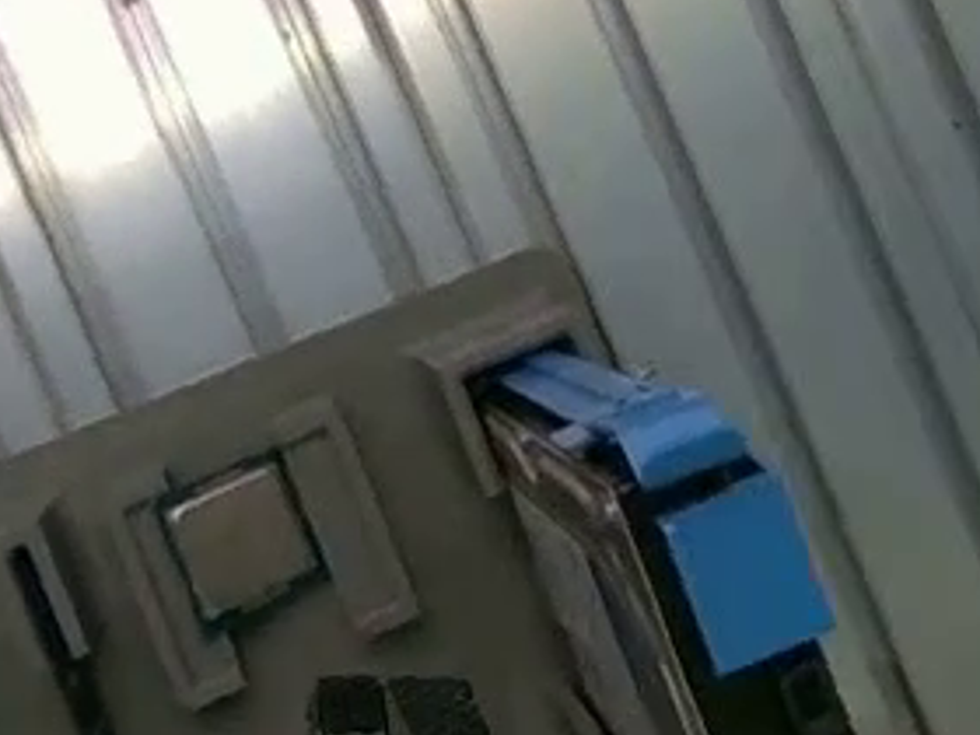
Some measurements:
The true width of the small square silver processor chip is 3.1 centimetres.
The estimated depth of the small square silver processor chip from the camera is 35.2 centimetres.
